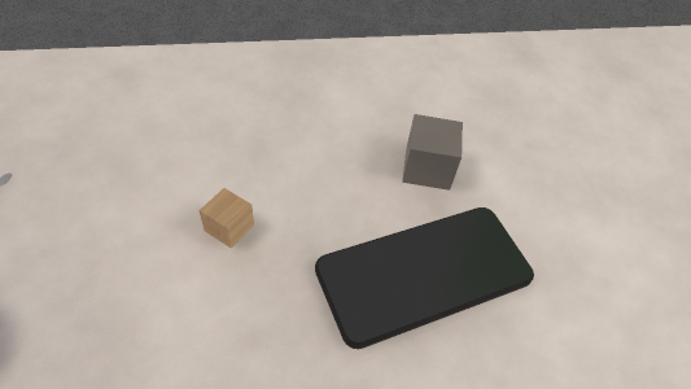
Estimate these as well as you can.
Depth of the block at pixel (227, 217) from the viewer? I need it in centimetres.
around 37.5 centimetres
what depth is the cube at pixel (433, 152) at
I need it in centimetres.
around 40.8 centimetres
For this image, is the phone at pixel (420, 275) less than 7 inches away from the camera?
no
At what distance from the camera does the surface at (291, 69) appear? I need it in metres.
around 0.522 metres
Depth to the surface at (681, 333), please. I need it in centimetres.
around 36.9 centimetres
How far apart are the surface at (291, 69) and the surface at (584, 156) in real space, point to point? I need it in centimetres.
around 29.3 centimetres
